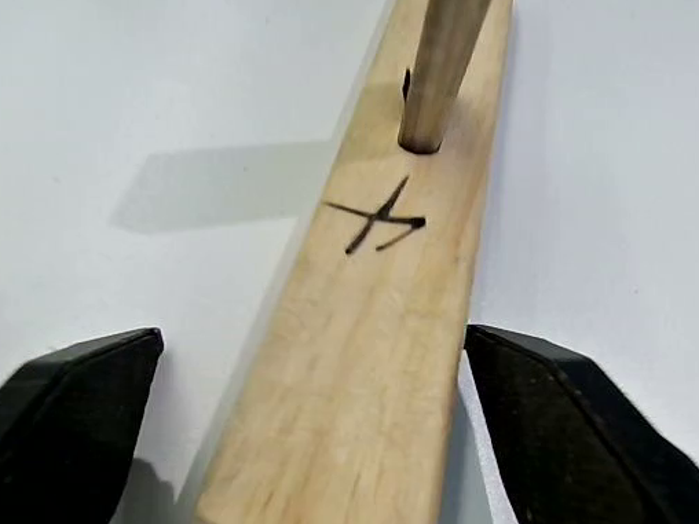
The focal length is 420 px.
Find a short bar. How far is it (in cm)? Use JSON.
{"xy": [453, 48], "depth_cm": 8.6}
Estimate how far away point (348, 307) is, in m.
0.09
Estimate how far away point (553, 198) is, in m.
0.14
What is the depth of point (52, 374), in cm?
6.4
